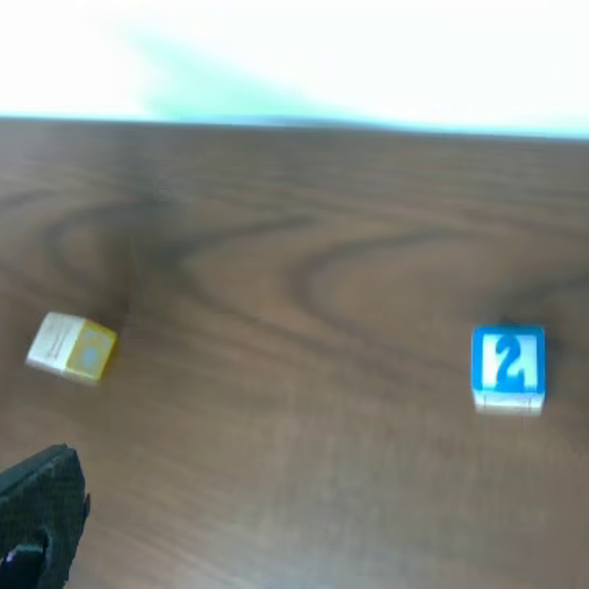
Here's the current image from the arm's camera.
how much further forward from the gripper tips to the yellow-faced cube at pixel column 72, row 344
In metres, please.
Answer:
Along the gripper's pointing direction, the yellow-faced cube at pixel column 72, row 344 lies ahead of the fingertips by 0.189 metres.
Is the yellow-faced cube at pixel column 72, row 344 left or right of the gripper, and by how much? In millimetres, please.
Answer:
To line the gripper up with the yellow-faced cube at pixel column 72, row 344, it needs to move 149 millimetres to the left.
